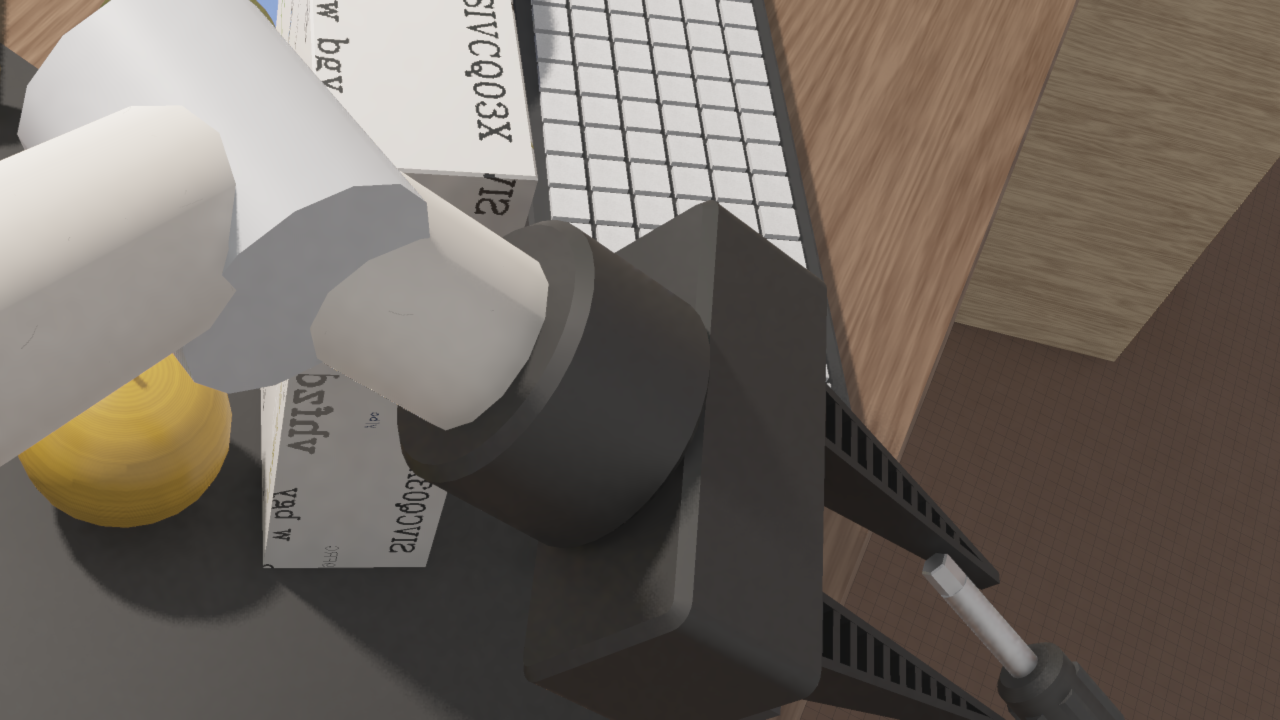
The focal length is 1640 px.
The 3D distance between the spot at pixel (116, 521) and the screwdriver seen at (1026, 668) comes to 30.1 centimeters.
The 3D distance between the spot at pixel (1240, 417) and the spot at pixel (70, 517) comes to 156.0 centimeters.
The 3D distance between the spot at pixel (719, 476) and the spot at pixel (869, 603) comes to 125.1 centimeters.
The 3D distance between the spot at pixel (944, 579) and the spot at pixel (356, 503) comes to 20.1 centimeters.
